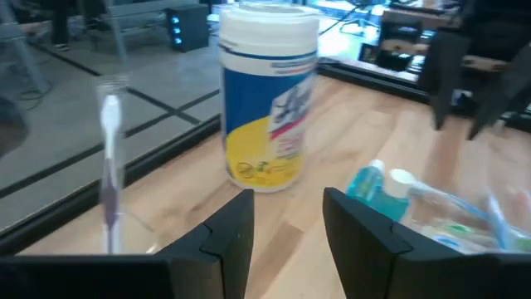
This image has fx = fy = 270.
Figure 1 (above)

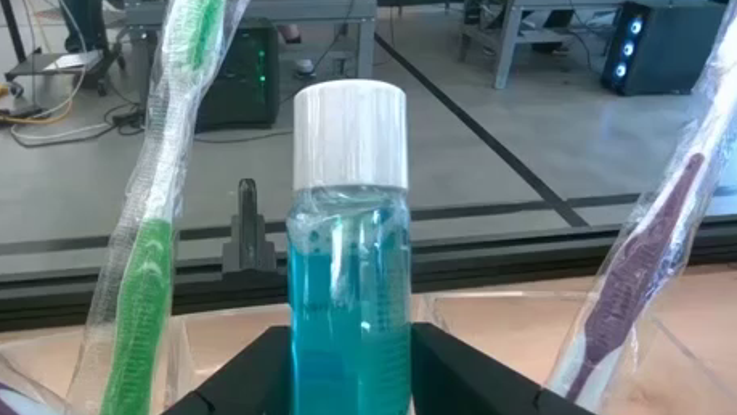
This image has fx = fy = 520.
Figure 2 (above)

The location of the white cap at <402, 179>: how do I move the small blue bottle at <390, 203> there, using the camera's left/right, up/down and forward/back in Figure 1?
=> 0.006 m to the right, 0.025 m up and 0.013 m back
